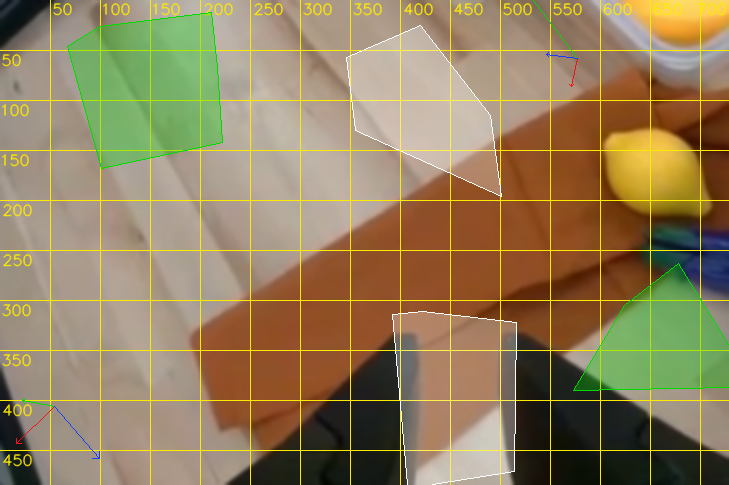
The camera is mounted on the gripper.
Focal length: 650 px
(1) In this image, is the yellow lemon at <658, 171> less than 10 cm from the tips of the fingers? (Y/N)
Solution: N
